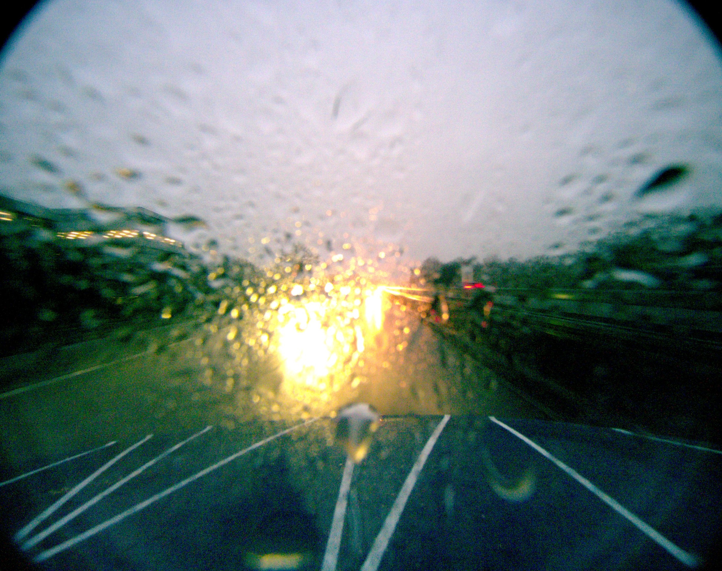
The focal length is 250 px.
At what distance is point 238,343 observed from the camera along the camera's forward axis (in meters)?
7.92

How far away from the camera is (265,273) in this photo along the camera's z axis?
231 ft

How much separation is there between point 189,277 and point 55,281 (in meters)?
18.8

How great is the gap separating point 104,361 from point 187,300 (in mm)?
41289

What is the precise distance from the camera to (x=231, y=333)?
9.73m

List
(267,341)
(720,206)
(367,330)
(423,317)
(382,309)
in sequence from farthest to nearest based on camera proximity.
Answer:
(720,206), (382,309), (423,317), (367,330), (267,341)

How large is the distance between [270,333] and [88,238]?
6760cm

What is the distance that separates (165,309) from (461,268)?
167 feet

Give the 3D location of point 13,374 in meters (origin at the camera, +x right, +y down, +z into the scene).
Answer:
(-7.51, 1.86, 5.46)

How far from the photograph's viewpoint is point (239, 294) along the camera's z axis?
57.1 metres

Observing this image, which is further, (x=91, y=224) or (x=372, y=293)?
(x=91, y=224)

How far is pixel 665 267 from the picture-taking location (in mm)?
19495

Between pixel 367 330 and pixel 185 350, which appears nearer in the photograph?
pixel 185 350

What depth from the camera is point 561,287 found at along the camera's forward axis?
33.1 m

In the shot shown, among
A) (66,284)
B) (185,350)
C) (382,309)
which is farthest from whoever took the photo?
(66,284)

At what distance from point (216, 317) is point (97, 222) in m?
59.4

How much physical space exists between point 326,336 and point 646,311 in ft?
24.5

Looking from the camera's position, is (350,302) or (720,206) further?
(720,206)

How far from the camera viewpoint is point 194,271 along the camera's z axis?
45951 millimetres

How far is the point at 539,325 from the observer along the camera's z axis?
203 inches

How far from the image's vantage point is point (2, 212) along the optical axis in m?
22.1

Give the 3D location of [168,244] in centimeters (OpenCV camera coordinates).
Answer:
(-4512, -1018, 5912)

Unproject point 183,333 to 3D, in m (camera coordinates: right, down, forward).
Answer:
(-7.17, 1.78, 10.13)
